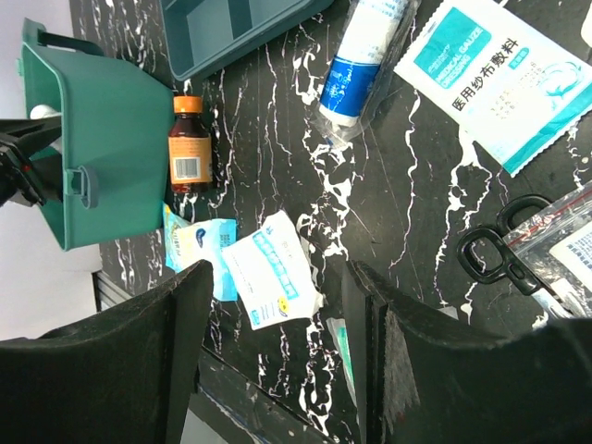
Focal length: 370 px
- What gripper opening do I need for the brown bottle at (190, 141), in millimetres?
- 42 millimetres
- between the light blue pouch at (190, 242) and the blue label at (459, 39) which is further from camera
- the light blue pouch
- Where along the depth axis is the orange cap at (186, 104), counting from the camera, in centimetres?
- 36.8 centimetres
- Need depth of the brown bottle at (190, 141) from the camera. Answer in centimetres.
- 37.0 centimetres
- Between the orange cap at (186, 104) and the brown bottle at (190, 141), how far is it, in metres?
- 0.038 metres
